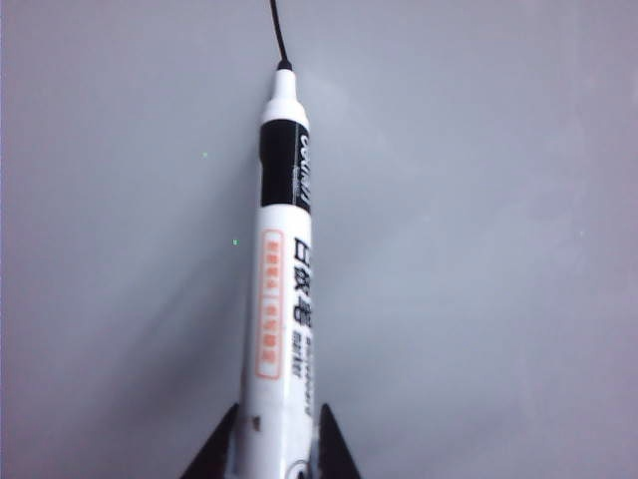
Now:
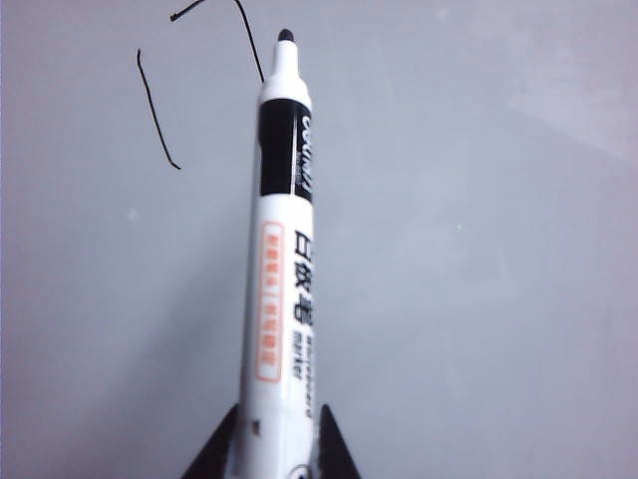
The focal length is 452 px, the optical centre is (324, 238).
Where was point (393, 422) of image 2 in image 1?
out of view
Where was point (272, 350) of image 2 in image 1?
moved
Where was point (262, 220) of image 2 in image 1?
moved
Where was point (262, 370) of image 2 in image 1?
moved
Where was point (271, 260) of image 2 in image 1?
moved
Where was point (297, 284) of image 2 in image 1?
moved
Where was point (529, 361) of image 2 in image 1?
out of view
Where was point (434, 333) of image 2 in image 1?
out of view
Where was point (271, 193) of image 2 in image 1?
moved
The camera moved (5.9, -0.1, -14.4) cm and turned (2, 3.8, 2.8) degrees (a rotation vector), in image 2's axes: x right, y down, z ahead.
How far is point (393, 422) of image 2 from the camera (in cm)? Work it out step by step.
In image 1: out of view, so can't triangulate
Depth by eye ≈ 34.9 cm
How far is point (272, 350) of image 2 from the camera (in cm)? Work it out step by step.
In image 1: it moved, so can't triangulate
Depth by eye ≈ 8.6 cm
